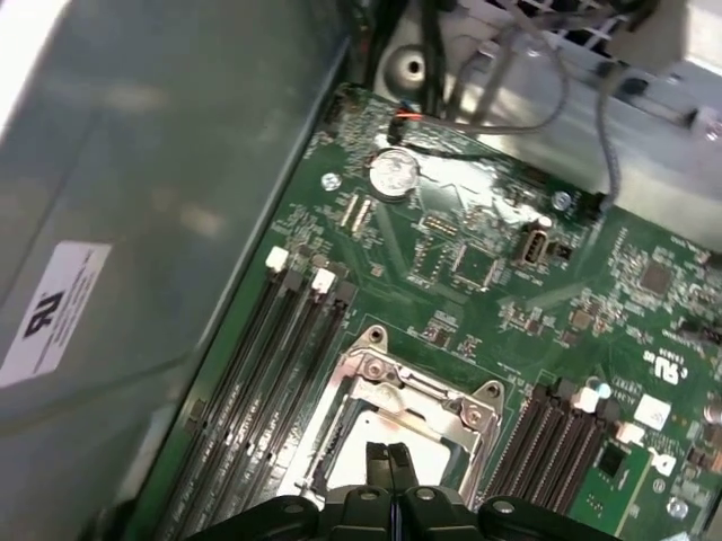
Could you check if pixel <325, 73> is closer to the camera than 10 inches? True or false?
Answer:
True
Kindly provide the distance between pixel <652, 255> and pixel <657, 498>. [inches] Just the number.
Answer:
4.1
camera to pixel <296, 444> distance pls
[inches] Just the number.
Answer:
7.5
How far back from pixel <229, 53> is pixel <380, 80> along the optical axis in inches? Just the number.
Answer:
4.2
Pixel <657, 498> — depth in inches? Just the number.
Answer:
7.5
